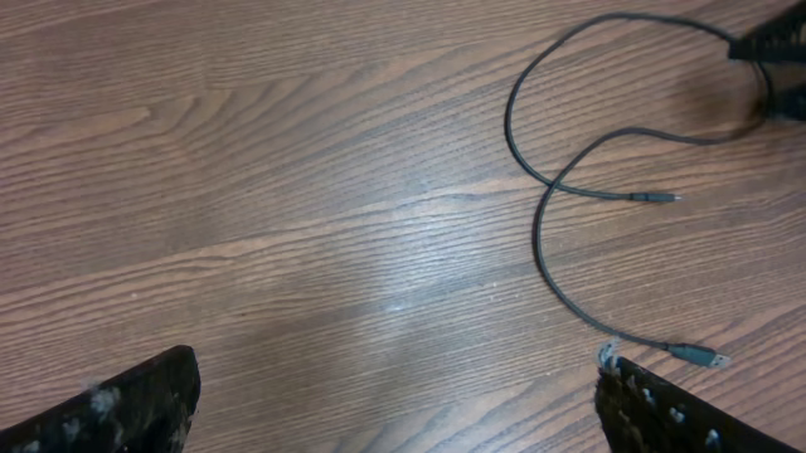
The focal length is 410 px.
[request] Fingertips to the small plug at (700,356): how far? (in cm) Round it.
[reply] 34 cm
